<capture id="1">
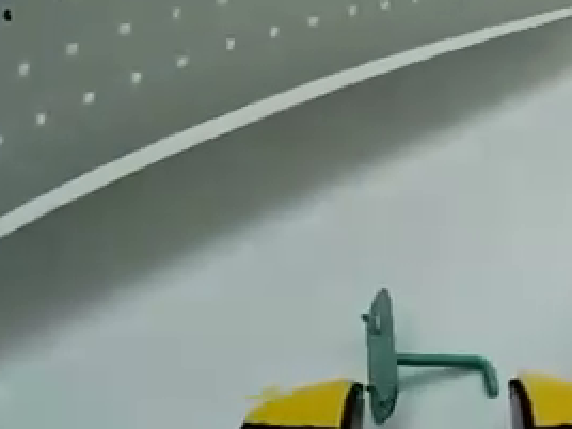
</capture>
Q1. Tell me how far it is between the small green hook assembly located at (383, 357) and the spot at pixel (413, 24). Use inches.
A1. 8.8 inches

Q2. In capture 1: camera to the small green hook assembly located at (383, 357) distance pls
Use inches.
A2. 5.5 inches

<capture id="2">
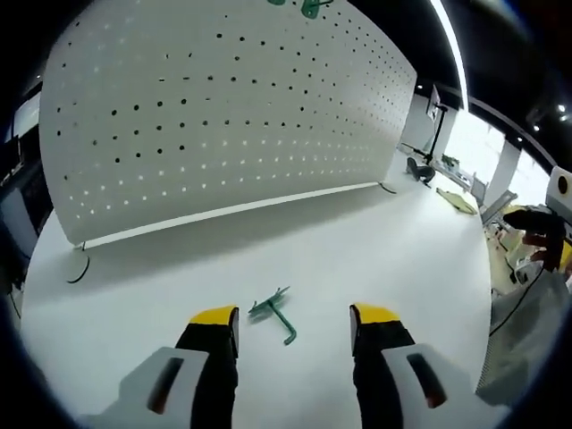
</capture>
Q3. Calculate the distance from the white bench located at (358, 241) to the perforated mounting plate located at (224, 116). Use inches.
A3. 9.5 inches

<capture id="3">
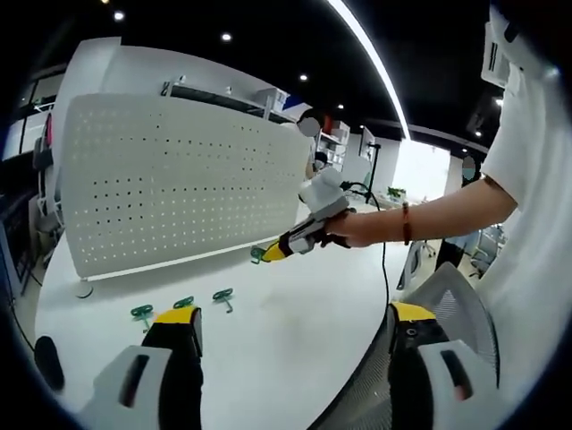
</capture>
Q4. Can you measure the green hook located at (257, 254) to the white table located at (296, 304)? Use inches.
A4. 5.0 inches

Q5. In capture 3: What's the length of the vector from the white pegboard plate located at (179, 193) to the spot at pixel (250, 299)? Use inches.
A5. 10.5 inches

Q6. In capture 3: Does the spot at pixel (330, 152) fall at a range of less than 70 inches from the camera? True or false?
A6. false

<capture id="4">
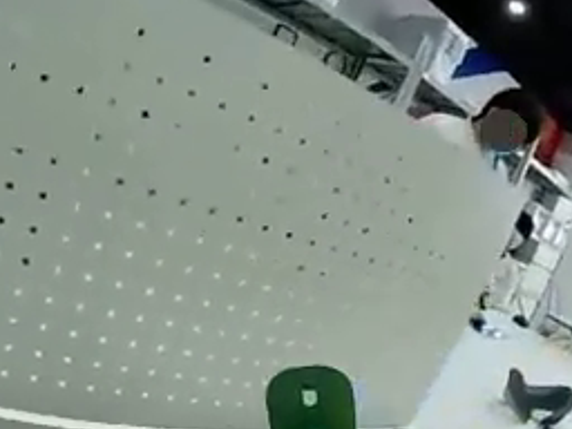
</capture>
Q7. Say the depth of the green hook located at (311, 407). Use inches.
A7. 4.8 inches

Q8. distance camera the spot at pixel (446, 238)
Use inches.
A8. 19.9 inches

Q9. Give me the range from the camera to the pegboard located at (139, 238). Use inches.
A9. 13.6 inches

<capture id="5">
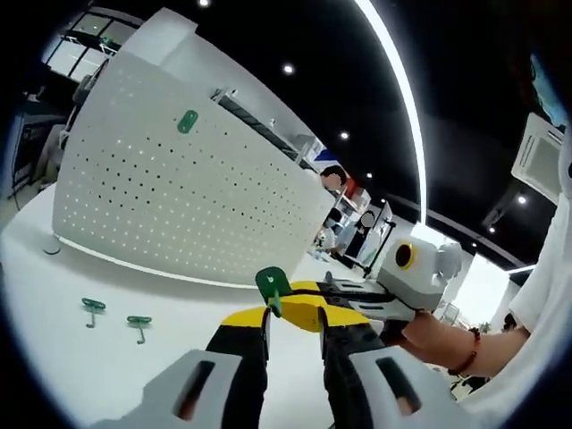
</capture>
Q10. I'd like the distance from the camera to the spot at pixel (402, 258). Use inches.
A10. 6.4 inches

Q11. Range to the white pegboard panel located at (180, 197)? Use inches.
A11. 12.3 inches

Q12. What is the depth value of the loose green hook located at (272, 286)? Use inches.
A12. 5.7 inches

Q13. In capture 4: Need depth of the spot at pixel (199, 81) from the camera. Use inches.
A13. 12.9 inches

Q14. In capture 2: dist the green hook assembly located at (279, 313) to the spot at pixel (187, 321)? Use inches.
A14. 3.2 inches

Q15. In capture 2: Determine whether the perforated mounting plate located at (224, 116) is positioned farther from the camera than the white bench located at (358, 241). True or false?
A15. false

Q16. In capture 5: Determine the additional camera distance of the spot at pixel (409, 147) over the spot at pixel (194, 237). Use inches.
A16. 93.1 inches

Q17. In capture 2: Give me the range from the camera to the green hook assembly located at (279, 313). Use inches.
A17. 5.9 inches

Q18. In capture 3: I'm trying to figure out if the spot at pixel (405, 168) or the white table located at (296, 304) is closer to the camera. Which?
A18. the white table located at (296, 304)

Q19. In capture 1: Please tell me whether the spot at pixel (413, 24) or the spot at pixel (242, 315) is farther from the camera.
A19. the spot at pixel (413, 24)

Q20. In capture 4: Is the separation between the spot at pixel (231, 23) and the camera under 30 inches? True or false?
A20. true

